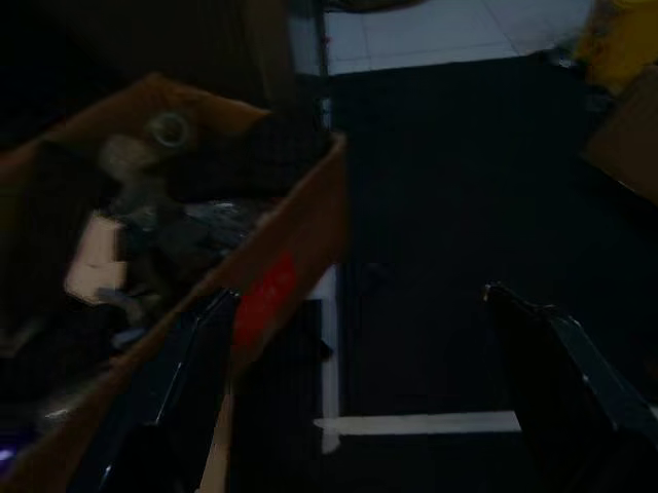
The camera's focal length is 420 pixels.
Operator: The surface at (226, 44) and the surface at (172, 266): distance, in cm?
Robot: 41.5
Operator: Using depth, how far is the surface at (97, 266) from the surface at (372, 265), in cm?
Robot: 70.1
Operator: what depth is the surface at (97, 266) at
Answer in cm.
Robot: 39.3
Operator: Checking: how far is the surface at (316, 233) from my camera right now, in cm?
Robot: 46.9
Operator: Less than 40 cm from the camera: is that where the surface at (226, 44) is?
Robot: No
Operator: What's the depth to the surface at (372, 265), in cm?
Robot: 101.9
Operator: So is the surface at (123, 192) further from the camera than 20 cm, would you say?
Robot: Yes
